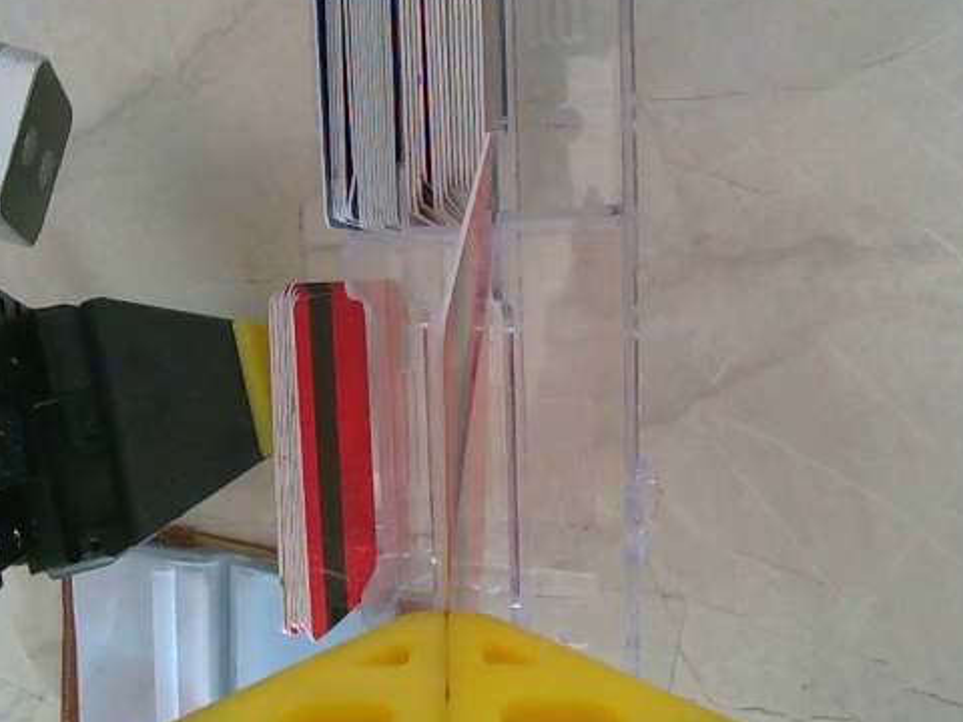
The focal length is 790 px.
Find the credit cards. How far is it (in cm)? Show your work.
Position in the image: (328, 458)
Edge pixels: (318, 284), (335, 627)
Span in the image = √((335 - 318)² + (627 - 284)²) = 343 px
Physical span ≈ 8.6 cm
Distance = focal length · physical span / span in the image = 790 · 8.6 / 343 = 19.8 cm
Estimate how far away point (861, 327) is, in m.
0.19
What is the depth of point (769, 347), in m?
0.20
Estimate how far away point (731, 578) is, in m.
0.21
